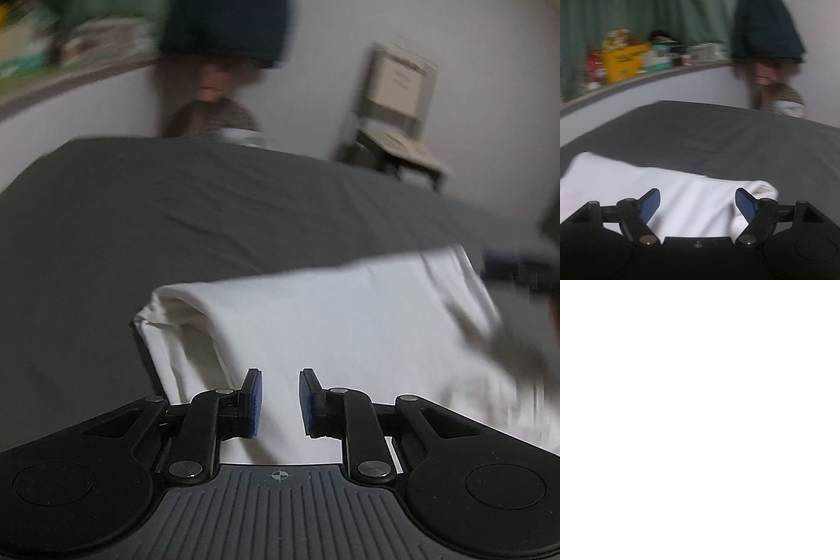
Prompt: I'd like to know which is nearer the camera: the yellow box at (622,62) or the grey sheet at (740,142).
(1) the yellow box
(2) the grey sheet
Response: (2)

Prompt: Tell me if point (787,90) is beyond 70 cm from the camera.
(1) Yes
(2) No
Response: (1)

Prompt: Along the viewing direction, how far away is point (826,163)?
(1) 25.5 cm
(2) 55.0 cm
(3) 118.7 cm
(4) 256.2 cm
Response: (1)

